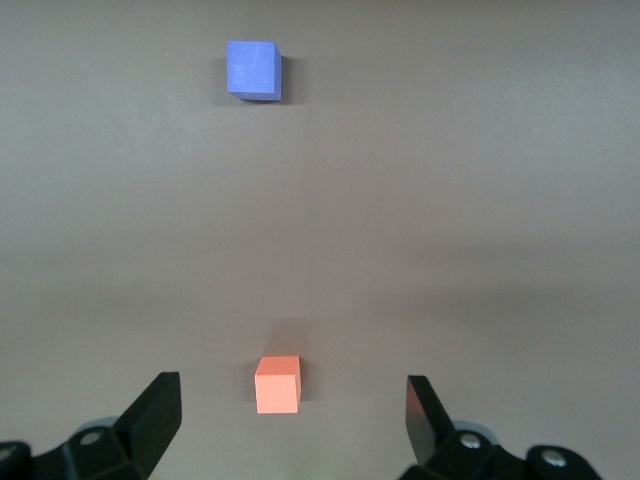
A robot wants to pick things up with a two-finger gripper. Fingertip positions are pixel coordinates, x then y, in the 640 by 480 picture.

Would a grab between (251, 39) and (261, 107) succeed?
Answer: Yes

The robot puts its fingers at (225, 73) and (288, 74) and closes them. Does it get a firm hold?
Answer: Yes

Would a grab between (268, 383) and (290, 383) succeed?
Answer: No

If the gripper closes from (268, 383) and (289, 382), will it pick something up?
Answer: No

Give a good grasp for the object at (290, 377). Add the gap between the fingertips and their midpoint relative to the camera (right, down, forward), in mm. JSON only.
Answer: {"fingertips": [[253, 383], [305, 382]], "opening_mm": 82, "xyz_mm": [-68, 221, 603]}

